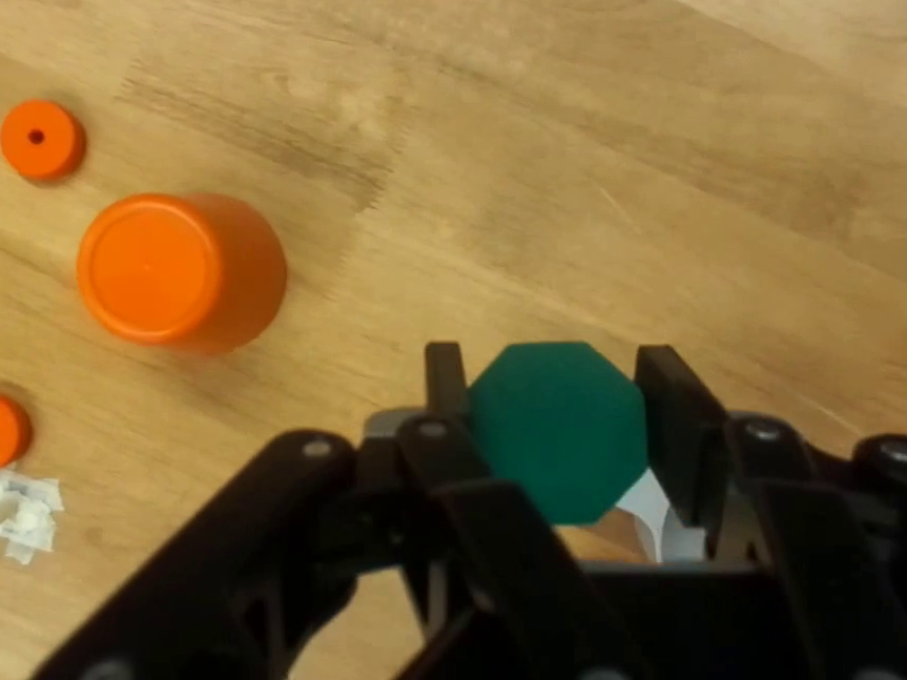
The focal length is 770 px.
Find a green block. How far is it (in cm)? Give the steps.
Location: (557, 434)
Edge pixels: (492, 363), (630, 488)
Span in pixels = √((630 - 492)² + (488 - 363)²) = 186 px
Actual span ≈ 3.9 cm
Depth = focal length · actual span / span in pixels = 770 · 3.9 / 186 = 16.1 cm
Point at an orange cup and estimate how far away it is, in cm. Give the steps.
Location: (151, 270)
Edge pixels: (181, 197), (181, 349)
Span in pixels = 349 - 197 = 152 px
Actual span ≈ 5.8 cm
Depth = focal length · actual span / span in pixels = 770 · 5.8 / 152 = 29.4 cm
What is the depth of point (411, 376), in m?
0.373
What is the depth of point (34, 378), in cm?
37.3
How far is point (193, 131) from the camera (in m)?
0.370
